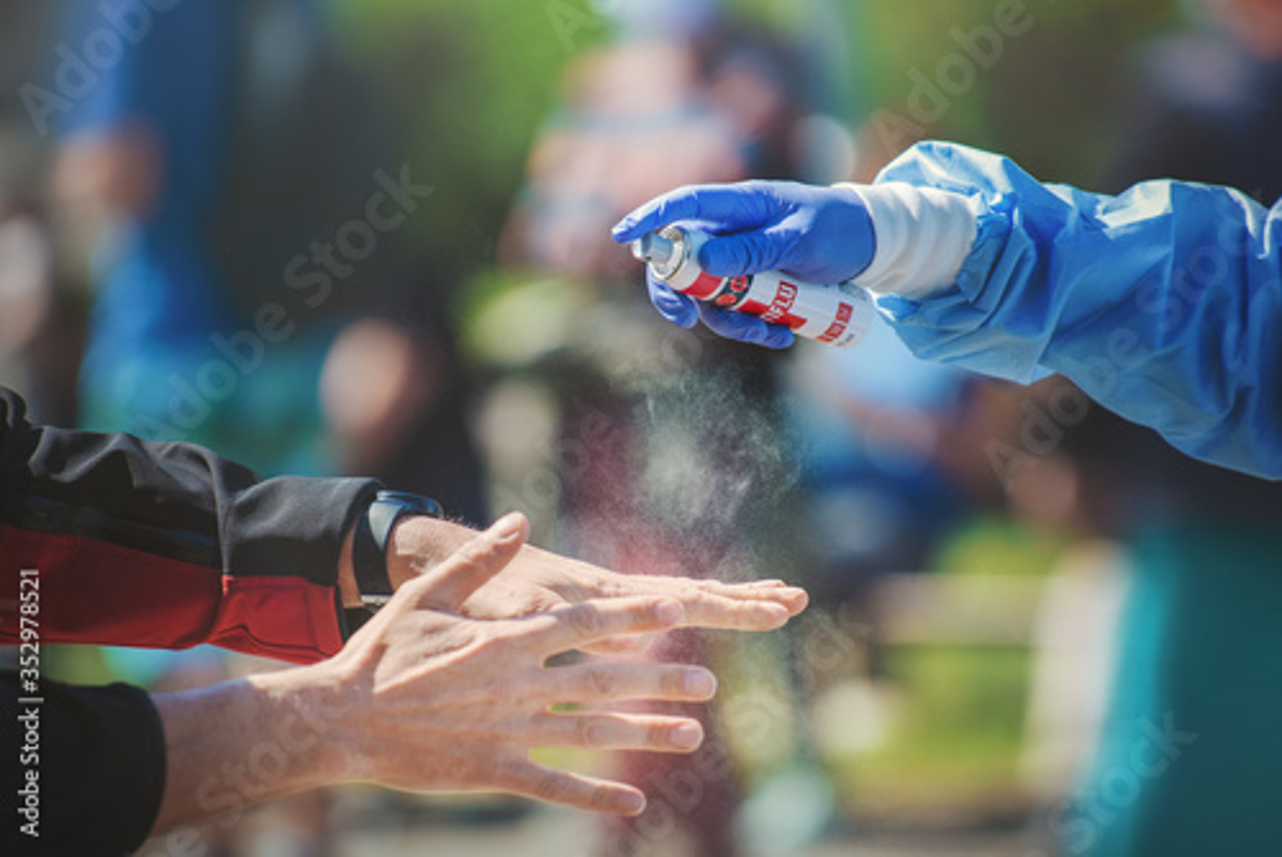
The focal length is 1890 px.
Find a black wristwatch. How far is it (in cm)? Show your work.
Pixel: (378, 550)
Edge pixels: (349, 632), (401, 493)
Apparent size = sqrt((401 - 349)^2 + (632 - 493)^2) = 148 px
Actual size: about 7.5 cm
Distance = focal length * actual size / apparent size = 1890 * 7.5 / 148 = 95.8 cm
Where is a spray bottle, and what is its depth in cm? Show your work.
Pixel: (757, 291)
Edge pixels: (634, 247), (867, 327)
Apparent size = sqrt((867 - 634)^2 + (327 - 247)^2) = 246 px
Actual size: about 12.3 cm
Distance = focal length * actual size / apparent size = 1890 * 12.3 / 246 = 94.5 cm
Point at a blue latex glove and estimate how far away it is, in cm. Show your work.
Pixel: (757, 245)
Edge pixels: (619, 242), (870, 229)
Apparent size = sqrt((870 - 619)^2 + (242 - 229)^2) = 251 px
Actual size: about 12.3 cm
Distance = focal length * actual size / apparent size = 1890 * 12.3 / 251 = 92.6 cm
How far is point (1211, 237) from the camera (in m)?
0.961
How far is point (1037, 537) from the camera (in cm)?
117.3
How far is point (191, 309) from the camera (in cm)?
100.5
